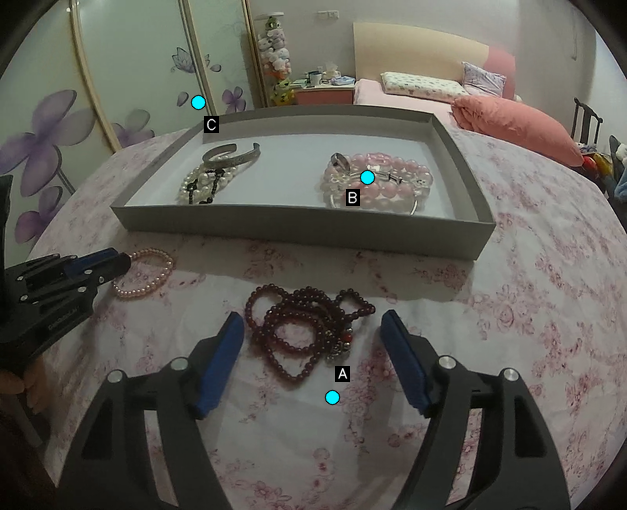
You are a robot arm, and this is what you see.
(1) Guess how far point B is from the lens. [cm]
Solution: 19.2 cm
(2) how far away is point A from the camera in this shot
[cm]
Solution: 10.0 cm
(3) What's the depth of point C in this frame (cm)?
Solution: 116.5 cm
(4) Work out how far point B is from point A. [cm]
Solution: 16.6 cm
